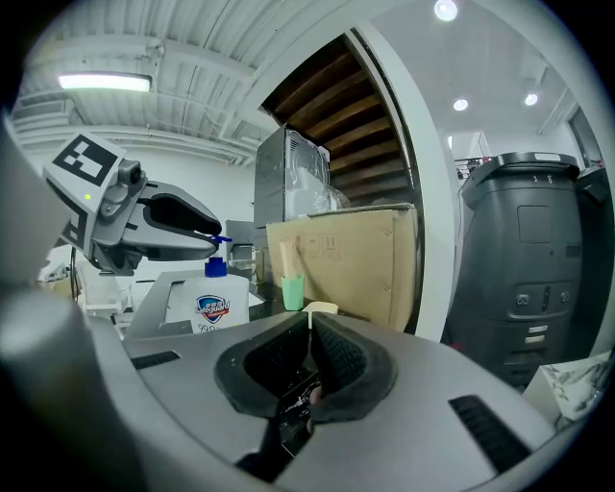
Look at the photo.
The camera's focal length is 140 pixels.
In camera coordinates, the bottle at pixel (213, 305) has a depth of 0.5 ft.
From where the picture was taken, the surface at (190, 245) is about 0.4 ft away.
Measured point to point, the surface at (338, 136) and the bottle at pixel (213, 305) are 6.8 ft apart.
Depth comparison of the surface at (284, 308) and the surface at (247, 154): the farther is the surface at (247, 154).
